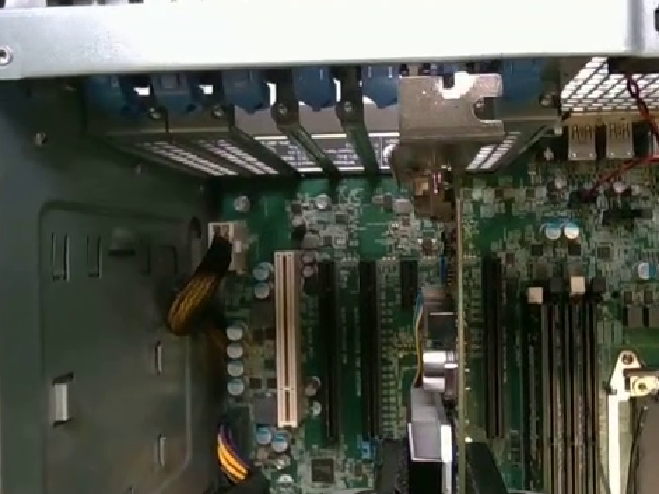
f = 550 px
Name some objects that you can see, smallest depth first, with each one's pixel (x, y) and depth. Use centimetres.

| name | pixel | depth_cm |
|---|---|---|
| blue plastic object | [522, 79] | 15.8 |
| blue plastic object | [379, 81] | 15.8 |
| blue plastic object | [314, 87] | 16.0 |
| blue plastic object | [115, 95] | 16.1 |
| blue plastic object | [179, 94] | 16.1 |
| blue plastic object | [248, 91] | 16.1 |

